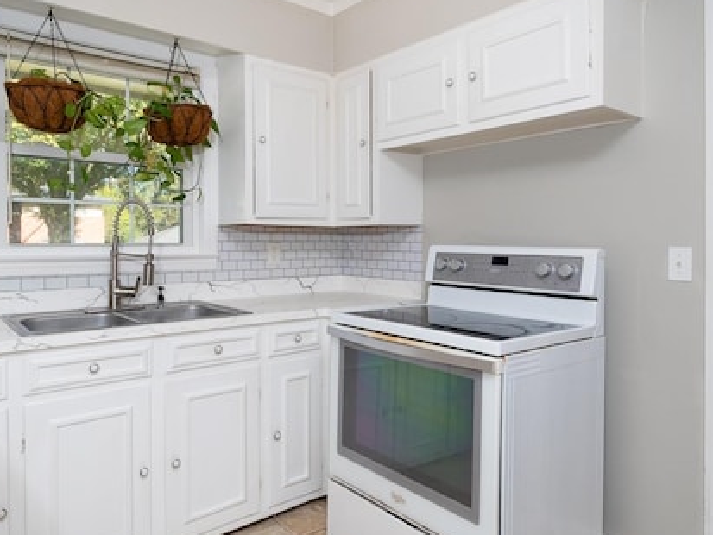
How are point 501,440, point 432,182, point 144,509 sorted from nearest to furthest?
point 501,440 < point 144,509 < point 432,182

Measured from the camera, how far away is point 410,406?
6.35ft

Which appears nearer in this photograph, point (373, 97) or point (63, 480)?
point (63, 480)

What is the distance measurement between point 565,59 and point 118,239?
1.88 metres

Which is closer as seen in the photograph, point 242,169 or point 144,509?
point 144,509

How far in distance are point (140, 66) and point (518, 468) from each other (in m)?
2.28

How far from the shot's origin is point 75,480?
178 centimetres

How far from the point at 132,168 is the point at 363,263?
4.47ft

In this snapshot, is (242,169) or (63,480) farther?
(242,169)

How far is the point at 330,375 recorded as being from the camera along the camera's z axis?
2253 millimetres

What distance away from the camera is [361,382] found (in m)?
2.12

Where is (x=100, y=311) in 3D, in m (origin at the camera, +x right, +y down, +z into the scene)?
(-1.06, 0.18, 2.22)

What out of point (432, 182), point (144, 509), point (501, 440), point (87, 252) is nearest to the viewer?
point (501, 440)

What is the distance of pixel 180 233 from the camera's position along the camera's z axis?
2.74m

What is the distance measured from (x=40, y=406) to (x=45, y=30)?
1529mm

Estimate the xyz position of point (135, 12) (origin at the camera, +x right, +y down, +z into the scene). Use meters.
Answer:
(-0.91, -1.05, 2.21)

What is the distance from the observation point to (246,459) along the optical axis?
2247mm

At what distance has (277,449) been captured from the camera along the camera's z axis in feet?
7.71

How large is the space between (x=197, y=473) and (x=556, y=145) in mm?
1925

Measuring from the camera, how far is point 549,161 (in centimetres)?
235

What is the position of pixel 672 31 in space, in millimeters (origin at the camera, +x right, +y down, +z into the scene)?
(1085, -817, 2034)

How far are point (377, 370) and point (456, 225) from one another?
3.12 feet

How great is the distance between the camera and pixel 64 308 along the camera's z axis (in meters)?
2.23
